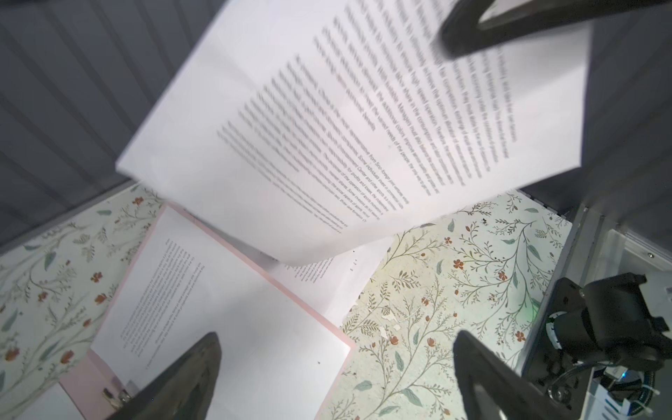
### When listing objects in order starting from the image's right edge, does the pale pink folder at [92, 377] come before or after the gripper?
After

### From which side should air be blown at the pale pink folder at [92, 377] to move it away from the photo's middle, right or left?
Right

